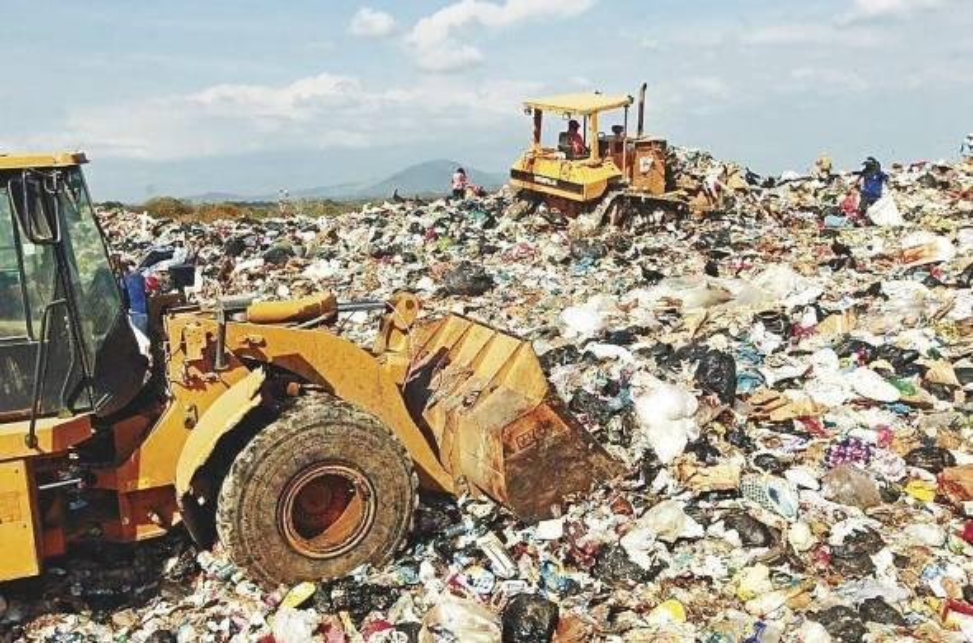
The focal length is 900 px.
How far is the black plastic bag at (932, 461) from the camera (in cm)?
509.8
